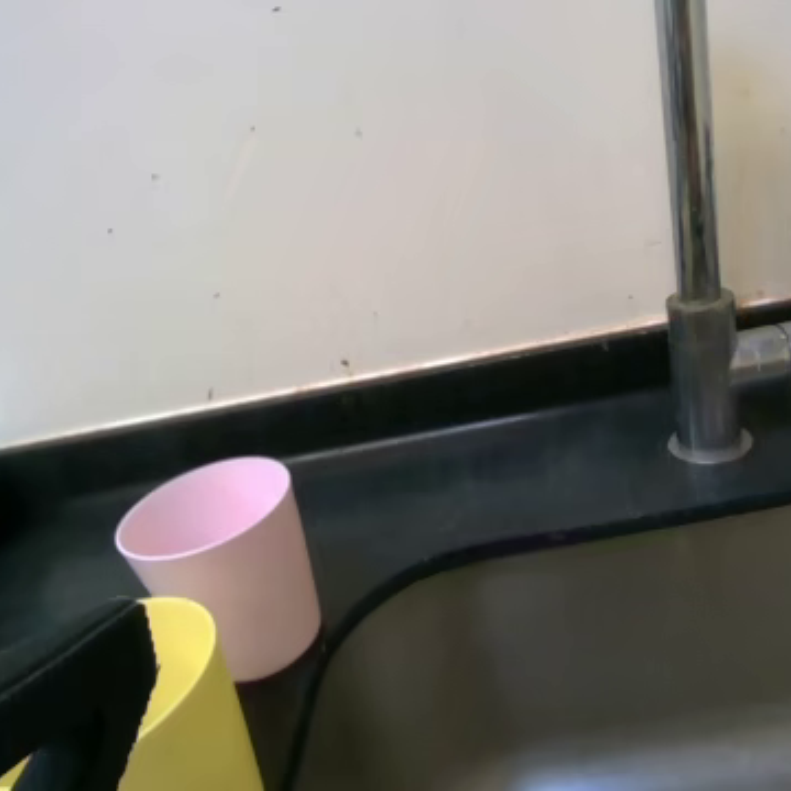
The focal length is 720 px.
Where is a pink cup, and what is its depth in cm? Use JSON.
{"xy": [192, 561], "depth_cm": 29.4}
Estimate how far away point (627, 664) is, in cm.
41.2
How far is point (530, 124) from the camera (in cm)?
45.3
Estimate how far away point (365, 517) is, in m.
0.435
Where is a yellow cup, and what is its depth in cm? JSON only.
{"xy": [192, 750], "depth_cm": 21.8}
